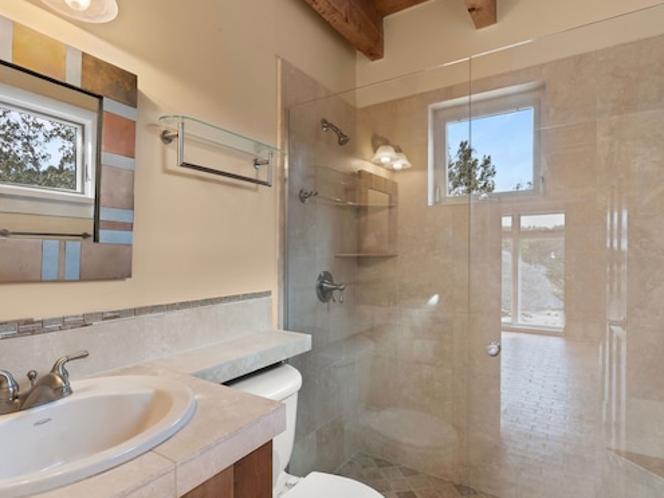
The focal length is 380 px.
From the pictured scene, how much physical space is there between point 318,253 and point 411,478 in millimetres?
1281

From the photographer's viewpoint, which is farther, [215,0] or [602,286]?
[602,286]

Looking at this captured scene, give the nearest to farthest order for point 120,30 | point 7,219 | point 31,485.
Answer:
point 31,485 < point 7,219 < point 120,30

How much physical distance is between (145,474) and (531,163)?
1987 mm

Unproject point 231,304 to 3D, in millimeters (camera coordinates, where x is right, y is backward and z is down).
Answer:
(-422, -1546, 228)

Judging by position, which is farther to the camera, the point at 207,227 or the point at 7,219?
the point at 207,227

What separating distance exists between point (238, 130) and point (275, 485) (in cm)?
141

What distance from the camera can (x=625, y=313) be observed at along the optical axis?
5.89 ft

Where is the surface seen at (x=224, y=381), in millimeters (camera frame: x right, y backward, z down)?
(-368, -1258, 451)

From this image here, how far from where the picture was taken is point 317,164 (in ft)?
6.85

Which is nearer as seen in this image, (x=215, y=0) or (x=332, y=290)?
(x=215, y=0)

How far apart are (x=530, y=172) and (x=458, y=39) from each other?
38.5 inches

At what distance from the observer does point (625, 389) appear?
1.79 meters

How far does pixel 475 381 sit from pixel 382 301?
607mm

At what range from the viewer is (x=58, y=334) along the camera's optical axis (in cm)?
97

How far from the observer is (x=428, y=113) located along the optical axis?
2062 millimetres

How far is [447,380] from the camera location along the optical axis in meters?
2.05

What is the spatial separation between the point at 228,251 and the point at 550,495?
6.16ft

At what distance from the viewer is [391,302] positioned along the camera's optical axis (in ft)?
7.05

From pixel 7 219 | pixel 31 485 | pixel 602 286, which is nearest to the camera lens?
pixel 31 485

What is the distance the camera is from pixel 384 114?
2.12 m

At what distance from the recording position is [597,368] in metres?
1.83

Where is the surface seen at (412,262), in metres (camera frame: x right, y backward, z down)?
(0.42, -2.11, 0.07)
